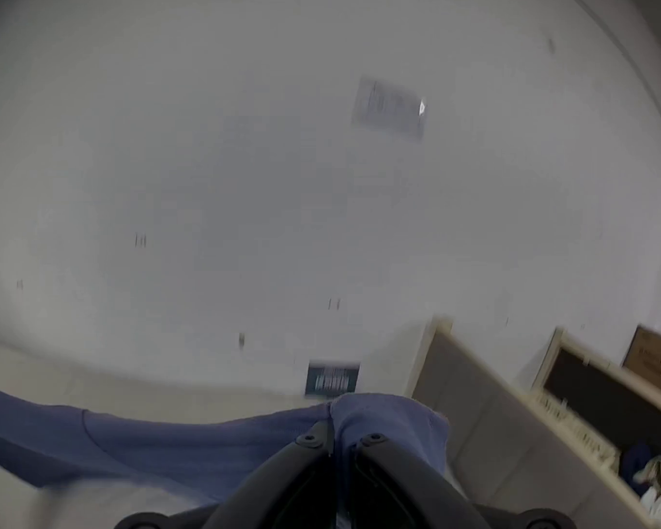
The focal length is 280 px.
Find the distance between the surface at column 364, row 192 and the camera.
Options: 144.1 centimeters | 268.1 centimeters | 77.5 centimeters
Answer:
77.5 centimeters
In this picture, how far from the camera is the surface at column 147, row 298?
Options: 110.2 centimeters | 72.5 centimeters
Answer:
72.5 centimeters
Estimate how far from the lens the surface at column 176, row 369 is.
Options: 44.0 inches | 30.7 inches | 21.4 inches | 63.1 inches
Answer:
30.7 inches
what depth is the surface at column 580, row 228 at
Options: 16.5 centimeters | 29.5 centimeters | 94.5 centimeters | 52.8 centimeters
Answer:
94.5 centimeters
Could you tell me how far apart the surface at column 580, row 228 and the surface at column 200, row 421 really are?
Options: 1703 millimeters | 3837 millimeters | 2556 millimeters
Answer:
1703 millimeters
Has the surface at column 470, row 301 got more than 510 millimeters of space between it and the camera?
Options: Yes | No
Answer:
Yes
